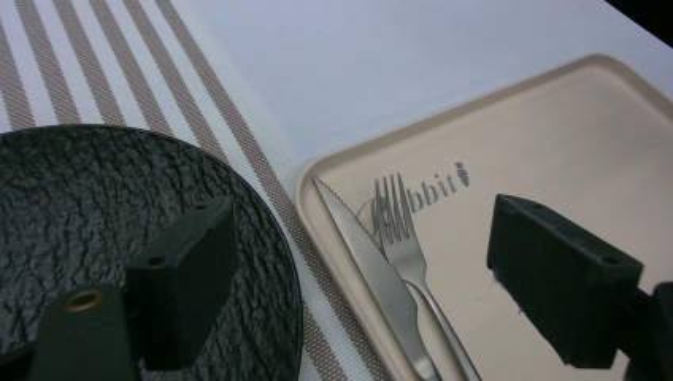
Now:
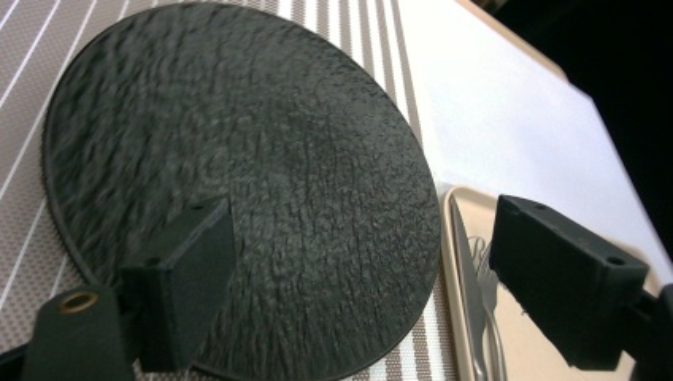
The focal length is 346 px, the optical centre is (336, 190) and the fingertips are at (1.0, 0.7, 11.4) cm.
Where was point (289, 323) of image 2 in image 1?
out of view
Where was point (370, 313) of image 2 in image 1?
out of view
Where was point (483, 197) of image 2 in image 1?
[357, 148]
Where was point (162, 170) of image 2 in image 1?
out of view
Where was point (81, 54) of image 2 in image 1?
out of view
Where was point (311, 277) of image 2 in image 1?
out of view
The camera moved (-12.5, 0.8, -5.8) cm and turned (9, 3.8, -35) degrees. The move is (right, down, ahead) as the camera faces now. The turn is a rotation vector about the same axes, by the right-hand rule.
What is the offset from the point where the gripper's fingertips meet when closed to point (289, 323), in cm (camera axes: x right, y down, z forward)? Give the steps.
Match in image 1: out of view, so can't triangulate
Depth by eye ≈ 15.5 cm
Right of the camera = (x − centre x) × depth ÷ focal length = (289 − 336) × 15.5 ÷ 346 = -2.1 cm
Down from the camera = (y − centre y) × depth ÷ focal length = (323 − 190) × 15.5 ÷ 346 = 6.0 cm
Offset = (right, down, depth) − fingertips = (-2.1, 6.0, 15.5) − (1.0, 0.7, 11.4) = (-3.1, 5.3, 4.1) cm
If I closed now, would that point be between the fingertips? no
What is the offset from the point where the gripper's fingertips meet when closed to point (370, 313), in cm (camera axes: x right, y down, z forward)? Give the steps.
Match in image 1: out of view, so can't triangulate
Depth by eye ≈ 17.9 cm
Right of the camera = (x − centre x) × depth ÷ focal length = (370 − 336) × 17.9 ÷ 346 = 1.8 cm
Down from the camera = (y − centre y) × depth ÷ focal length = (313 − 190) × 17.9 ÷ 346 = 6.4 cm
Offset = (right, down, depth) − fingertips = (1.8, 6.4, 17.9) − (1.0, 0.7, 11.4) = (0.8, 5.7, 6.5) cm
If I closed now, would that point be between the fingertips? no
